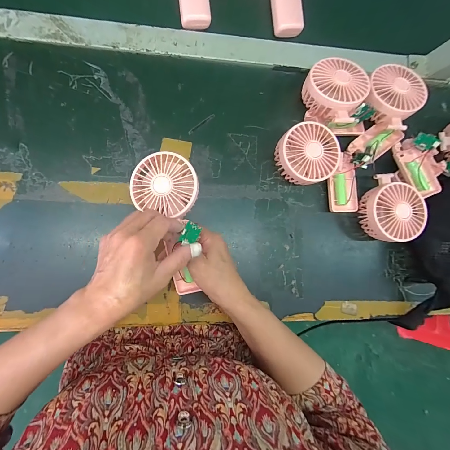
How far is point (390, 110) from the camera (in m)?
0.35
